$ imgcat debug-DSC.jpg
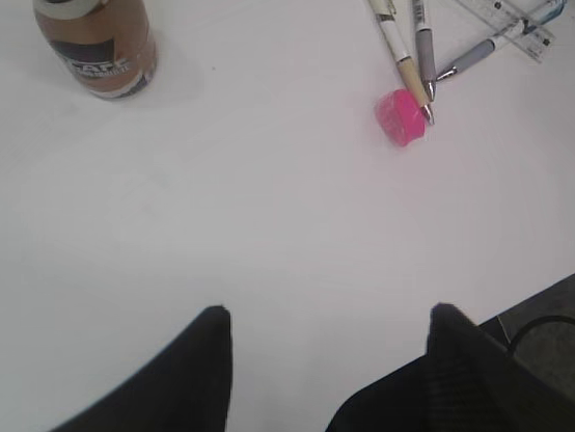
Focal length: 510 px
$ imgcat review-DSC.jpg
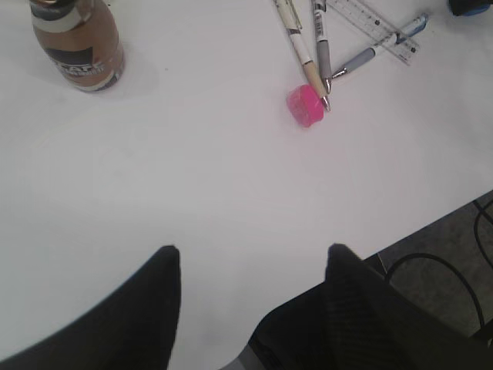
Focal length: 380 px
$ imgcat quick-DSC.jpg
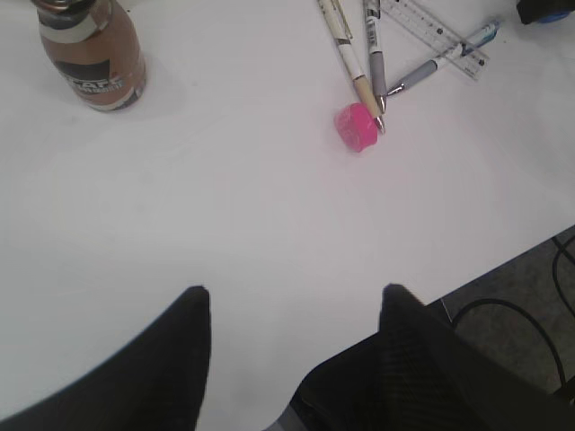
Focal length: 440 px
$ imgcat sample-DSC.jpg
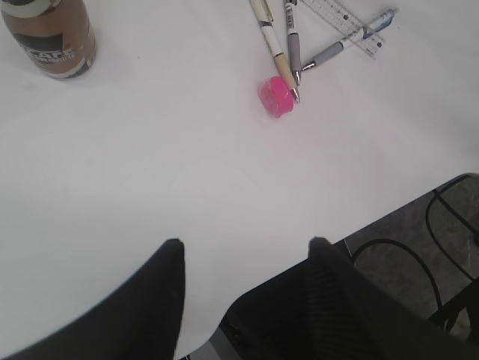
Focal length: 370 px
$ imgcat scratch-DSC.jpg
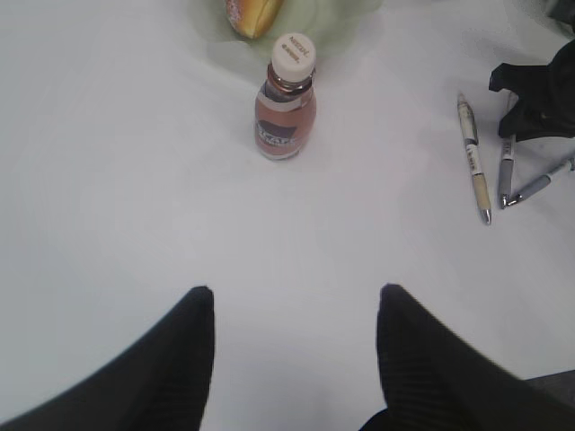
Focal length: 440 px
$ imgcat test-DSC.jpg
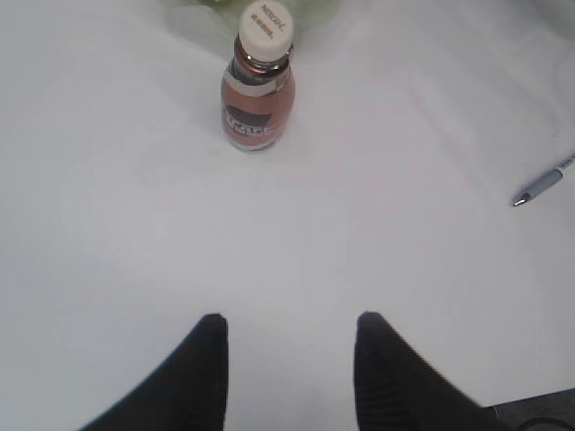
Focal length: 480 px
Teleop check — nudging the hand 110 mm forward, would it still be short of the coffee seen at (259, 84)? Yes.
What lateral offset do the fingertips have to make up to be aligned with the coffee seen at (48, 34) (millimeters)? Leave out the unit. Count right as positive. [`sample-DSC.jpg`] -139
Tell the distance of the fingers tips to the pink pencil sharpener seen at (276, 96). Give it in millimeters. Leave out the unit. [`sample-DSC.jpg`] 262
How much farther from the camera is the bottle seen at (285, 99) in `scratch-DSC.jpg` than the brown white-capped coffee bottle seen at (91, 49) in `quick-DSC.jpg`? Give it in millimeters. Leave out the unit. 92
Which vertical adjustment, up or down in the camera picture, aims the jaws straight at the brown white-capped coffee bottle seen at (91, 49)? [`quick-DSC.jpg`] up
